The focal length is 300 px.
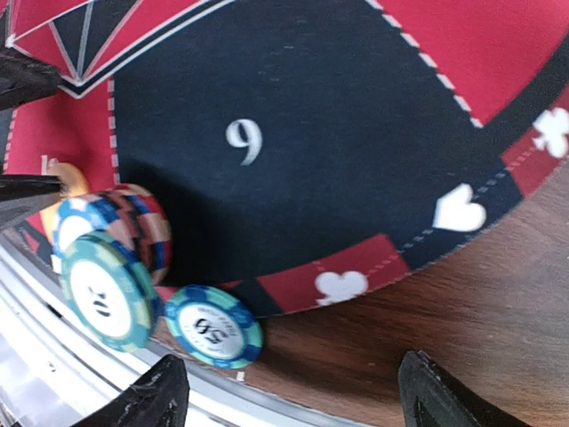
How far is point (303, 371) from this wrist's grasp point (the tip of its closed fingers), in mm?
15

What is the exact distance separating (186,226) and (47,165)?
0.312 ft

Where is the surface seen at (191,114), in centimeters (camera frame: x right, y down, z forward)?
(-3.2, -3.2, 9.3)

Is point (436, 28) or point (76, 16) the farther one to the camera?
point (76, 16)

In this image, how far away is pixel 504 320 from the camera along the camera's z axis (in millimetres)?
80

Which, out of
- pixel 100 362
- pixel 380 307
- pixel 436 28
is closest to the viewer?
pixel 436 28

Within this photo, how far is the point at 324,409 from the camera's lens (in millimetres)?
106

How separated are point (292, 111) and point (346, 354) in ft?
0.273

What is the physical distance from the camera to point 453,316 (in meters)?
0.085

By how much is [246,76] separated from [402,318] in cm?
9.1

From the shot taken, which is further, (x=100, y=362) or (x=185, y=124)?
(x=100, y=362)

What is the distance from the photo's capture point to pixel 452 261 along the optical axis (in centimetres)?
8.2

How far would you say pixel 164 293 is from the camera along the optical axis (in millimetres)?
111

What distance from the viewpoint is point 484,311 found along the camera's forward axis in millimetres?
82

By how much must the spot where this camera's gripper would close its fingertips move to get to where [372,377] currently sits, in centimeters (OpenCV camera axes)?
(2.9, 0.7, 0.5)

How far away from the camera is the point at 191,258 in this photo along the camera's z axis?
4.09 inches

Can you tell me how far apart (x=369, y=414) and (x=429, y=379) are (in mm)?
47

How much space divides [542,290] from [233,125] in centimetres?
11.7

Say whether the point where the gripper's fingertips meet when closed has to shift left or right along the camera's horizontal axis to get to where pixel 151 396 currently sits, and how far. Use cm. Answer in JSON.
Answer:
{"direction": "left", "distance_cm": 4.0}

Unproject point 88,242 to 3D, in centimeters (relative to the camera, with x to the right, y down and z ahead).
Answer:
(-5.7, 0.9, 7.3)

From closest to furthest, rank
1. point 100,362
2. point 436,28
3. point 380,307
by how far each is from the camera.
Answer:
point 436,28 < point 380,307 < point 100,362

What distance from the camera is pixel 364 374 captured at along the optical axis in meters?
0.098

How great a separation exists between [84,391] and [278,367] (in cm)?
16.6

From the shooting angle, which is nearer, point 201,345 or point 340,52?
point 340,52

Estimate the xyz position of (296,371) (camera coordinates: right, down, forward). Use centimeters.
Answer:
(0.3, 6.2, 10.5)

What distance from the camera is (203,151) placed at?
0.310 ft

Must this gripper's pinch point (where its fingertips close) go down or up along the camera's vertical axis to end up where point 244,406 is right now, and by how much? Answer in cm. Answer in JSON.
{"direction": "down", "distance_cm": 3.4}
